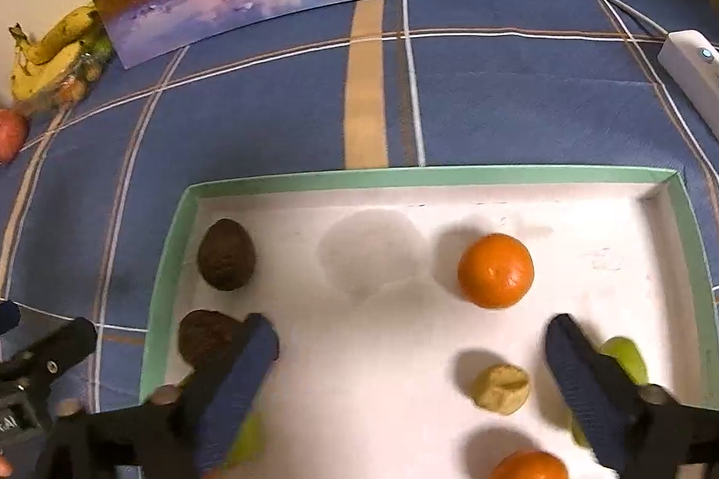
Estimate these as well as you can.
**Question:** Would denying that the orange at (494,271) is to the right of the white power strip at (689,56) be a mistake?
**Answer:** No.

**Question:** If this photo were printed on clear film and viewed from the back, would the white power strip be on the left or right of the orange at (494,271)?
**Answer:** Left.

